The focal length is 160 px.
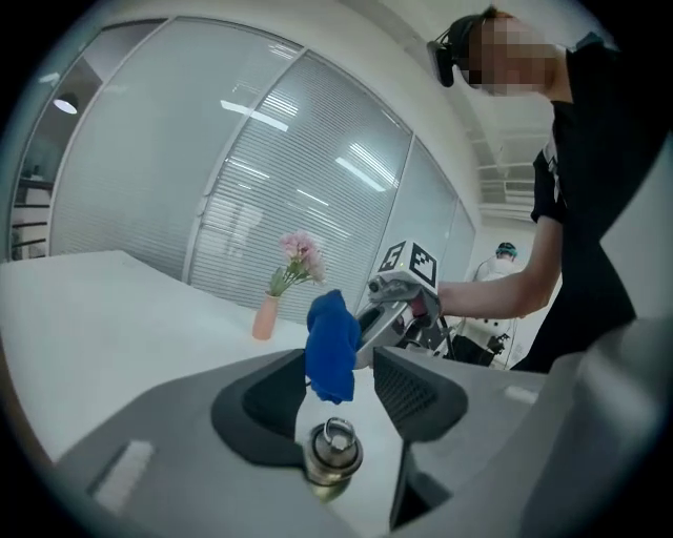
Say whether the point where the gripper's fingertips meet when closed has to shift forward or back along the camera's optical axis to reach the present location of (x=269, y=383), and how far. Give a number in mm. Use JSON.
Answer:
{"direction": "back", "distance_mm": 41}

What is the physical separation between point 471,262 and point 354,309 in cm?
239.4

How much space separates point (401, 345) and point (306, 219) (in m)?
0.796

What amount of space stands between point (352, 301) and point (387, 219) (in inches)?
26.22

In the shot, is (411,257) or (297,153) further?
(297,153)

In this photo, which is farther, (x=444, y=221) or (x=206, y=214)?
(x=444, y=221)

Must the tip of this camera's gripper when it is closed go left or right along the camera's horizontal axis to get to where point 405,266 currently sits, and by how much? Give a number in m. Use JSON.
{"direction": "right", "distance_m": 0.074}

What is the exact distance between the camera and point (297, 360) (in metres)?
0.097

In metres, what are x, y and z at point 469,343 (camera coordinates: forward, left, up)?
(0.879, -0.931, -0.525)

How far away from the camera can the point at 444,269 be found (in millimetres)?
1744

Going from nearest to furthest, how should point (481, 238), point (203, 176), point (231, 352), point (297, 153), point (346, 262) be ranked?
1. point (231, 352)
2. point (203, 176)
3. point (297, 153)
4. point (346, 262)
5. point (481, 238)

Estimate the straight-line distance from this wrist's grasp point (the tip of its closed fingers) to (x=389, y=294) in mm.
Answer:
121

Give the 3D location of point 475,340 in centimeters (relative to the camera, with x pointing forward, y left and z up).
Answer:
(80.4, -91.0, -47.5)

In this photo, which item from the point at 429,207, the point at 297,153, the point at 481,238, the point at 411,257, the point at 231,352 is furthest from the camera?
the point at 481,238

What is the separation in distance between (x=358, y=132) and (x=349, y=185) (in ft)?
1.306

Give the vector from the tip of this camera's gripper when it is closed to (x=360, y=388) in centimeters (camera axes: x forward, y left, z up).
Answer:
(22.0, -4.4, -23.5)

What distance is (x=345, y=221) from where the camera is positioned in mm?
972

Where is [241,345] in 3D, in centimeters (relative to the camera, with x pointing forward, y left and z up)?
(33.0, 23.7, -18.5)

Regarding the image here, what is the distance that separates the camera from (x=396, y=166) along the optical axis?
107.8 cm

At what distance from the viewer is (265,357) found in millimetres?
88

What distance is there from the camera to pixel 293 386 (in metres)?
0.092

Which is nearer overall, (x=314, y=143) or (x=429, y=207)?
(x=314, y=143)

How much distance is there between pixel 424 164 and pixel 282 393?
5.790ft

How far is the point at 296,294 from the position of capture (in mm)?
868

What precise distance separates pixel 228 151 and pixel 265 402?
3.127 ft

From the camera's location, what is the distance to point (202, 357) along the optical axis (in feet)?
0.780

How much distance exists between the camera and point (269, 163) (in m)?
0.685
